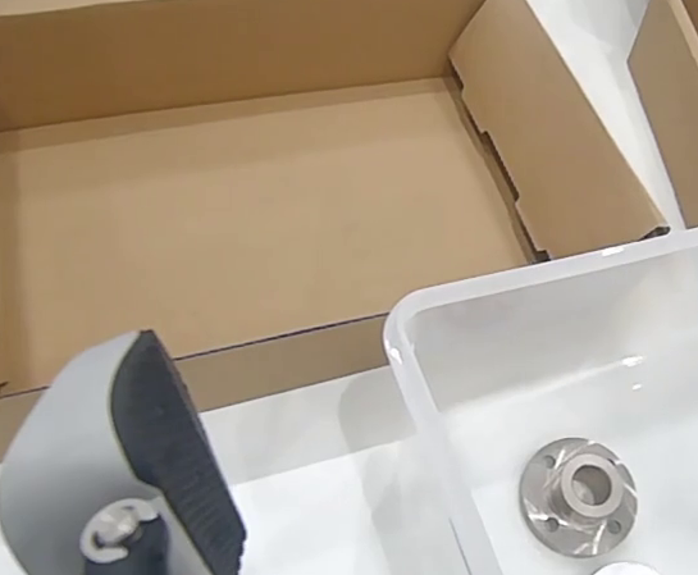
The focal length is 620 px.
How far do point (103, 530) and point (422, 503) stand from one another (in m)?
0.222

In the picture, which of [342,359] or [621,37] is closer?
[342,359]

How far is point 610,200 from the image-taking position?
298mm

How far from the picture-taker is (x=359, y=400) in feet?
1.018

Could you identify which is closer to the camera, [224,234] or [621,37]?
[224,234]

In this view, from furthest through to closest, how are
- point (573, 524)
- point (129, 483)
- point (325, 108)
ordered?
point (325, 108)
point (573, 524)
point (129, 483)

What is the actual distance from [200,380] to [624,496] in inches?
7.96

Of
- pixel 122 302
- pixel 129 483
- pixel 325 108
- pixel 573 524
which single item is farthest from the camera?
pixel 325 108

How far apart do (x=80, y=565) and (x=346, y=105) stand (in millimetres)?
374

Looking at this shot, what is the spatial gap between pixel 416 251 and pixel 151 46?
0.630 feet

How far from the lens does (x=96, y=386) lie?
9.6 cm

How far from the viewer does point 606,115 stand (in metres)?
0.425

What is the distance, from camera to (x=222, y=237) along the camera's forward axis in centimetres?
36.3

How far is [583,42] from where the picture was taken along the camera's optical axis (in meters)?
0.468

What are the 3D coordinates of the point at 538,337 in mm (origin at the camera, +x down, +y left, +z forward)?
(23, -89, 279)

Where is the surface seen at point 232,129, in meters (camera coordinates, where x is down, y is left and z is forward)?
(-0.098, 0.072, 0.406)

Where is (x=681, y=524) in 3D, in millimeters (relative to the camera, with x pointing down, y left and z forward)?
(117, -165, 274)

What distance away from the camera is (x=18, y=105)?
38.5 centimetres

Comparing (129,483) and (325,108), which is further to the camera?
(325,108)

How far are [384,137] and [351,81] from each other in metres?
0.050

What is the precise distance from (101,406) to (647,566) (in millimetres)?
272

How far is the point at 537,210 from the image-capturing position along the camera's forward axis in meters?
0.349

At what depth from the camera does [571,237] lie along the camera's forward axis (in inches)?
12.61
